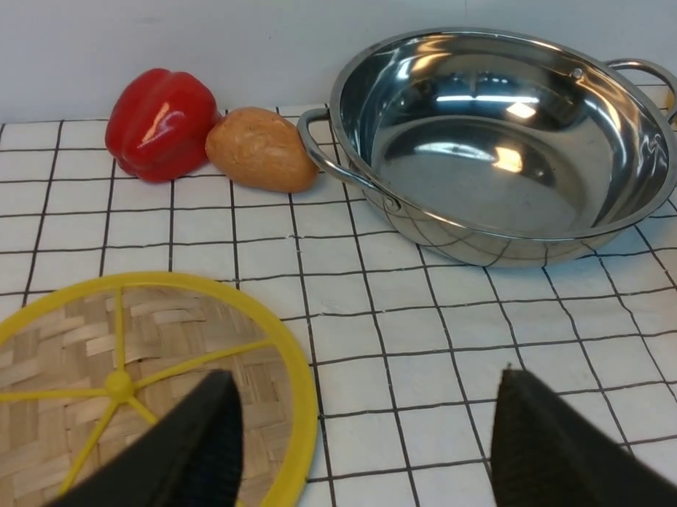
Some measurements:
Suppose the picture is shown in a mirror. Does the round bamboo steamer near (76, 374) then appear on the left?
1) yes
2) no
2
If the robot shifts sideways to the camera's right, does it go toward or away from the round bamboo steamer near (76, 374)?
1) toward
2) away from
2
